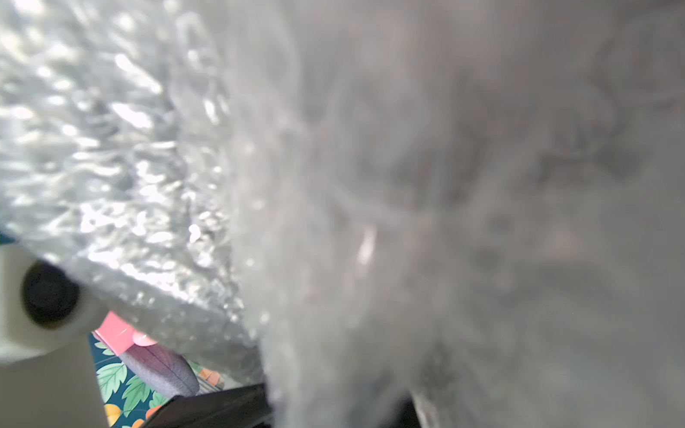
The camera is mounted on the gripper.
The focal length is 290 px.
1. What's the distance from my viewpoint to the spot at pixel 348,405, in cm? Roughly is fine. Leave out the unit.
10
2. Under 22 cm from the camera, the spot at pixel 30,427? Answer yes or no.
Yes
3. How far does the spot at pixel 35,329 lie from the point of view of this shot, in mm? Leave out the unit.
89
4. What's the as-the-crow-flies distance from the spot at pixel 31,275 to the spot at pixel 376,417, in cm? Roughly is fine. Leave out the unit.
10
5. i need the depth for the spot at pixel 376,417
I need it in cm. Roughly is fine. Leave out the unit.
7
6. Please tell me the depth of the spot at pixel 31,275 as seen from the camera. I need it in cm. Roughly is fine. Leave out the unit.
8
